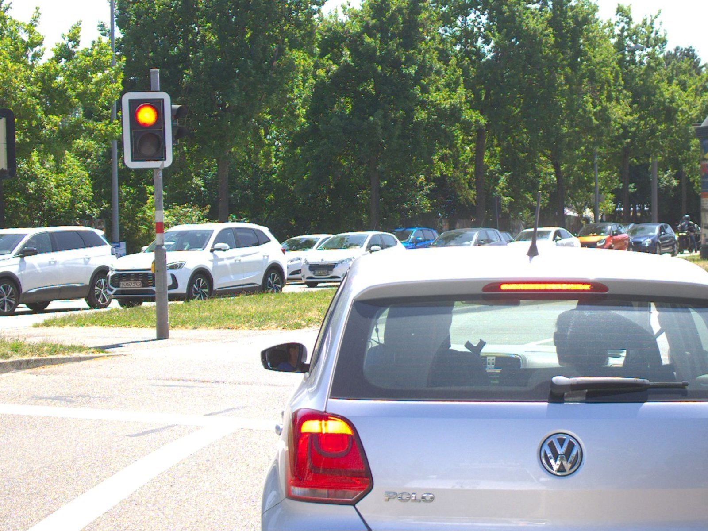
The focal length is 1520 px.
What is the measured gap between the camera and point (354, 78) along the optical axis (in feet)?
176

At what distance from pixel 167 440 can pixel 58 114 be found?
97.3ft

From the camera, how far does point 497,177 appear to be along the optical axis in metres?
69.2

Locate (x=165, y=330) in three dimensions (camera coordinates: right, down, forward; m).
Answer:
(-2.77, 0.95, 22.29)

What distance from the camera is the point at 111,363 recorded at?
16747 millimetres

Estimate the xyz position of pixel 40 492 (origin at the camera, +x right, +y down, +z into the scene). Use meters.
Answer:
(-1.83, 1.32, 8.87)

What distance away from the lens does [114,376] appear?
15.5 metres

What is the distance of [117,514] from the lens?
818 cm

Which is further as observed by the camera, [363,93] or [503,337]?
[363,93]

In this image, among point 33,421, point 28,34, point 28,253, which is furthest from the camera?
point 28,34

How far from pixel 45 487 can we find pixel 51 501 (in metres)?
0.48

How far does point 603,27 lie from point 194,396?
1954 inches

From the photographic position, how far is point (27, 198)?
152 ft

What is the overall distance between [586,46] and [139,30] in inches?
910

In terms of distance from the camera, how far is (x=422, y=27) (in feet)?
182

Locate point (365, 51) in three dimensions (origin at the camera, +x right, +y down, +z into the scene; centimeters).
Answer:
(42, -758, 5393)

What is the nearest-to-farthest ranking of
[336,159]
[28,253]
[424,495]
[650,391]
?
[424,495]
[650,391]
[28,253]
[336,159]

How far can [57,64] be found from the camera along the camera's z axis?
126 ft

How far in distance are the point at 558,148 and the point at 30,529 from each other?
207ft

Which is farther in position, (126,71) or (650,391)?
(126,71)

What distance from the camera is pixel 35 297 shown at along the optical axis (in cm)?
2828

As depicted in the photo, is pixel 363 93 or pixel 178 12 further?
pixel 363 93

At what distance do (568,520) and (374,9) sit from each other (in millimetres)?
51759
